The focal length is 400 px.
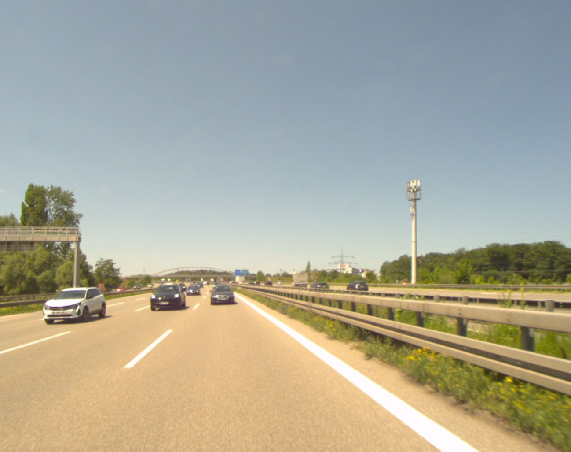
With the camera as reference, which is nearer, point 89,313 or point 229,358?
point 229,358

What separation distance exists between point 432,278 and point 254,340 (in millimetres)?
58192

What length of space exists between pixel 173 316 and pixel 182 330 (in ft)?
20.8

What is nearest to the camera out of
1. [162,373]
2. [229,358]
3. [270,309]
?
[162,373]

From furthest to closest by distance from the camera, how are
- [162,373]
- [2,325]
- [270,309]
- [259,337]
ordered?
1. [270,309]
2. [2,325]
3. [259,337]
4. [162,373]

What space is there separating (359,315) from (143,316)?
14008 mm

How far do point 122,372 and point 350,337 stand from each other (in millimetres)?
5623

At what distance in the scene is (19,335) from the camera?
13081mm

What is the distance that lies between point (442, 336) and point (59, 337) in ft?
38.0

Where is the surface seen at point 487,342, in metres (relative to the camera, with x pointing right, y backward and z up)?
(4.01, -8.57, -2.41)

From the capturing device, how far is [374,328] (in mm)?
8781

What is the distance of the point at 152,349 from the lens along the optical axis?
972 centimetres

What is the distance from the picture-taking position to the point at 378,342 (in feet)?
31.8

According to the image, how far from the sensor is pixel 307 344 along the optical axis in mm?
10220

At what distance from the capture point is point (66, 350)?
9.70 metres

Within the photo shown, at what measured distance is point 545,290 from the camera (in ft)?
120

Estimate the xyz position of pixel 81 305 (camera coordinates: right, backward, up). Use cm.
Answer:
(-930, -1672, -356)

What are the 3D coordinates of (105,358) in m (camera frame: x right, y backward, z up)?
(-4.23, -8.54, -3.08)

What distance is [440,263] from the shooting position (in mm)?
68032

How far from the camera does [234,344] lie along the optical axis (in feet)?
34.7

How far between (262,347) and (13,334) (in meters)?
10.3

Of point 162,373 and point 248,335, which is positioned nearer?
point 162,373

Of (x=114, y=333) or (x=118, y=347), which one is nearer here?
(x=118, y=347)
